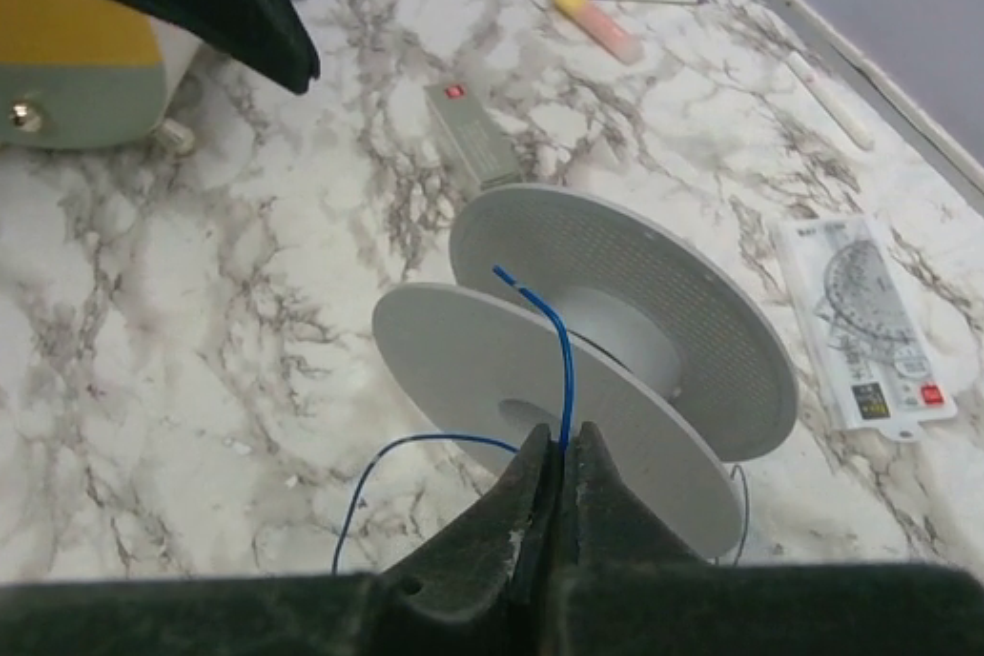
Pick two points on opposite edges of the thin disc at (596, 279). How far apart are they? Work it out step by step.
Actual size ~ 17.8 cm
Opposite edges: (476, 199), (796, 413)
Size in the image = sqrt((796 - 476)**2 + (413 - 199)**2) = 385 px
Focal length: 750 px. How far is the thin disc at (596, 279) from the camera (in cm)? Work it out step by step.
Depth = focal length * actual size / size in the image = 750 * 17.8 / 385 = 34.7 cm
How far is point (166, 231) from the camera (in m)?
0.553
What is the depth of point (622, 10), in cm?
70.8
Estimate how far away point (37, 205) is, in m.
0.566
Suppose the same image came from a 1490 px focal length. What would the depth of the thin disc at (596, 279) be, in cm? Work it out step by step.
Depth = focal length * actual size / size in the image = 1490 * 17.8 / 385 = 68.9 cm
